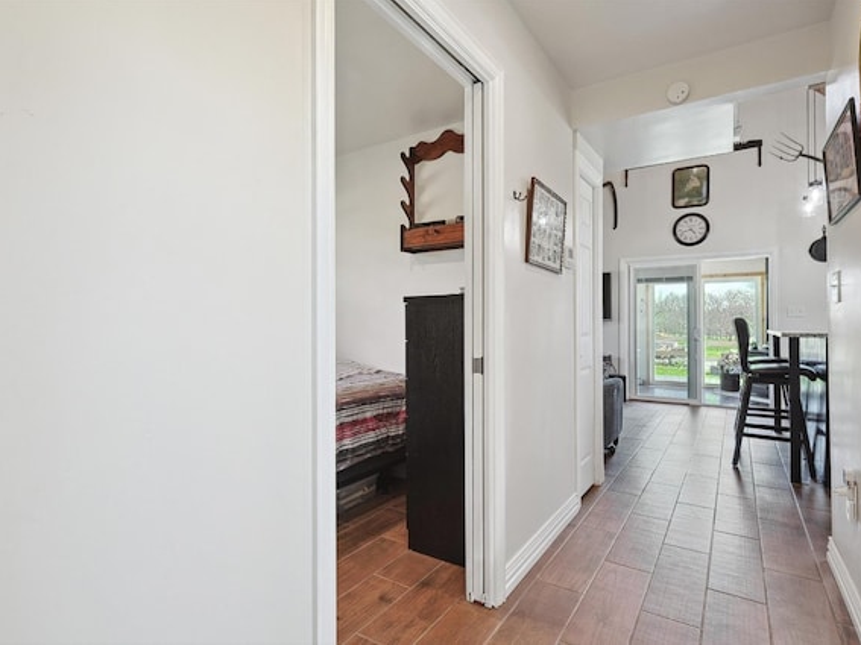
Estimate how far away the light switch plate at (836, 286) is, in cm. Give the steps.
Edges: (835, 269), (836, 304)
True size ≈ 15.3 cm
Size in the image = √((836 − 835)² + (304 − 269)²) = 35 px
Focal length ≈ 450 px
Distance from the camera = focal length × true size / size in the image = 450 × 15.3 / 35 = 196.7 cm
